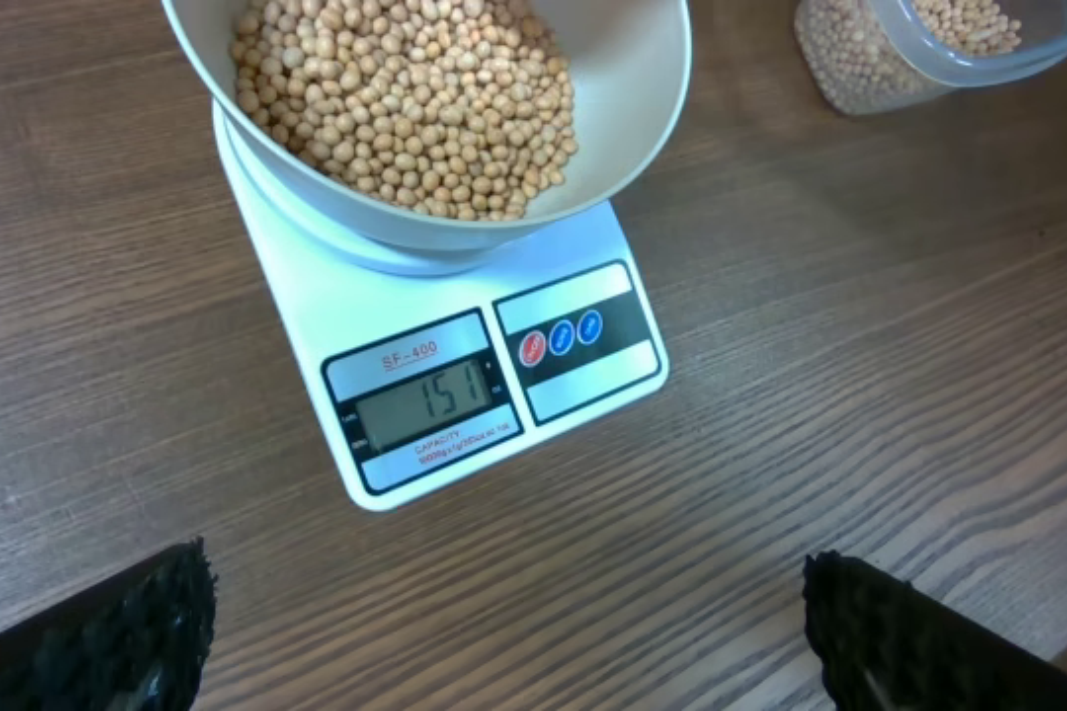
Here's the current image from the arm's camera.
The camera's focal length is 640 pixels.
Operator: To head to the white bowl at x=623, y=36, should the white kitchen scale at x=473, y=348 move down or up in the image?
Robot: up
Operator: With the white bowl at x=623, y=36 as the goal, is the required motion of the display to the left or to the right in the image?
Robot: right
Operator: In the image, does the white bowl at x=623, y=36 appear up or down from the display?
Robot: up
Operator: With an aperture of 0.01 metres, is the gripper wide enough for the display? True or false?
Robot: false
